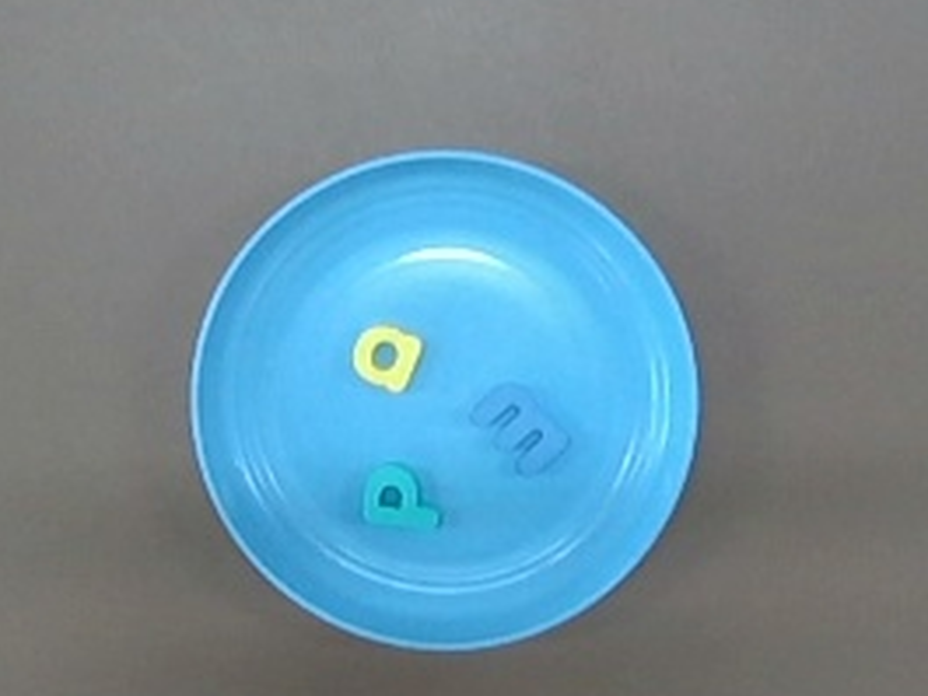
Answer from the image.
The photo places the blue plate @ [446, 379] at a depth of 552 mm.
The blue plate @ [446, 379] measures 197 mm across.
